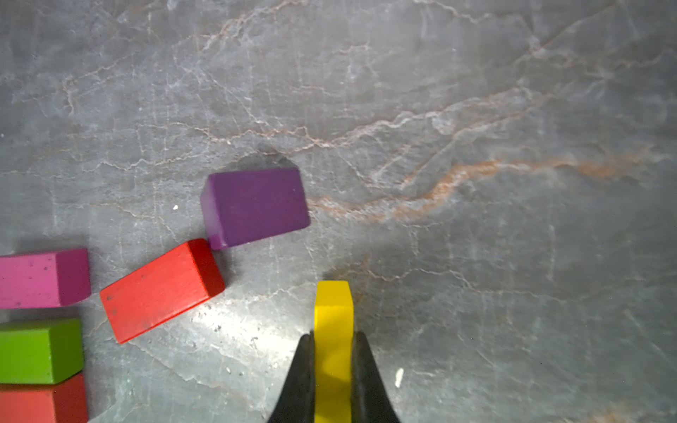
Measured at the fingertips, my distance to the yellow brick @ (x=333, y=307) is 0.7in.
